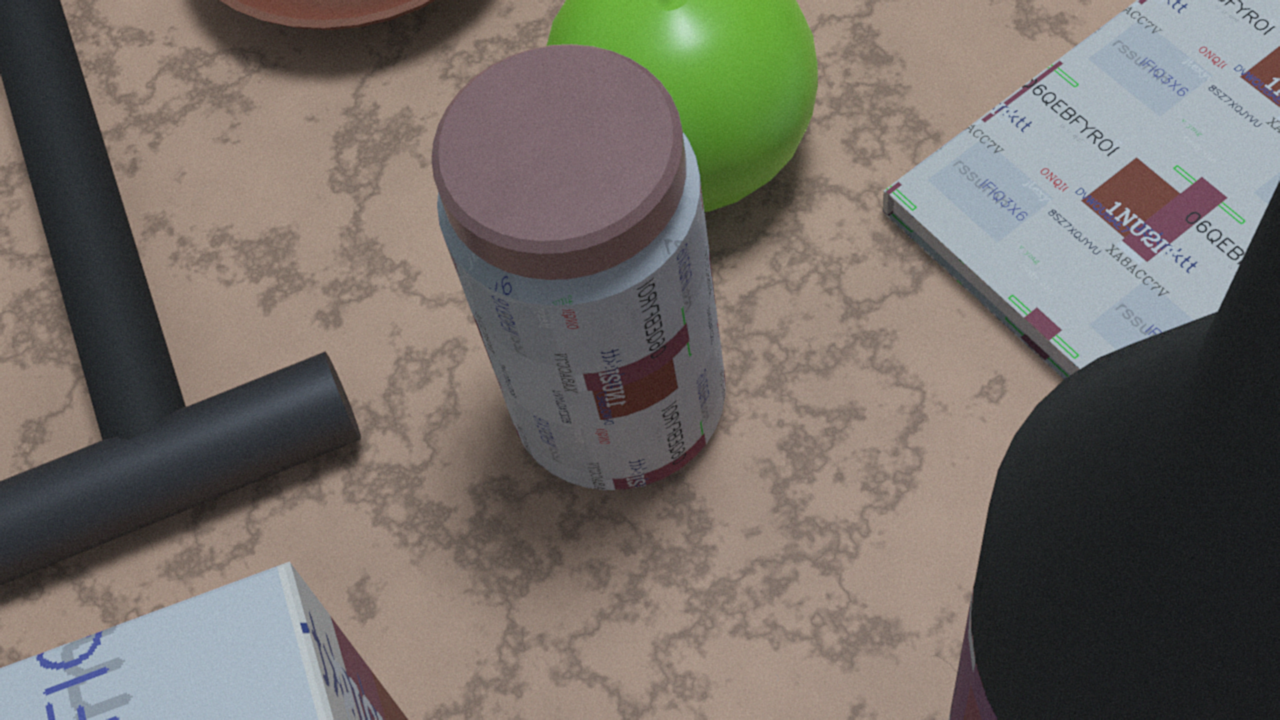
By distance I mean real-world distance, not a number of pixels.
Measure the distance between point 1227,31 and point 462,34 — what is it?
0.237m

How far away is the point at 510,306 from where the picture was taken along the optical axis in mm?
394

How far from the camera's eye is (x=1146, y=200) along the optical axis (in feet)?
1.625

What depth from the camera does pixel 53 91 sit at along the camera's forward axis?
539 millimetres

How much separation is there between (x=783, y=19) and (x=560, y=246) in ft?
0.452

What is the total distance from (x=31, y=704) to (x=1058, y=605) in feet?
0.475

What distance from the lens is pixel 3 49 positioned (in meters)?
0.551

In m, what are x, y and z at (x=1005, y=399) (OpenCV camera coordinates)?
(0.101, 0.011, 0.484)

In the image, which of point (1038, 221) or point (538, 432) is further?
point (1038, 221)

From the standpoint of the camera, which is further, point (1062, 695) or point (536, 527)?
point (536, 527)

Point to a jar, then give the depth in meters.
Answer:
(585, 261), 0.377 meters

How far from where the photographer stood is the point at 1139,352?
0.249 m

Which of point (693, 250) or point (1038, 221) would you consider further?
point (1038, 221)

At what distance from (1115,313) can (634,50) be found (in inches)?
5.91

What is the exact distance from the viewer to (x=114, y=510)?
1.552 ft

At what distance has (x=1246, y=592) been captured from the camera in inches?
8.79

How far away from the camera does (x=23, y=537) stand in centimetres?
47.0

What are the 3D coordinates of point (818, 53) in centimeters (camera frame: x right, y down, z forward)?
(5.6, -9.6, 54.7)
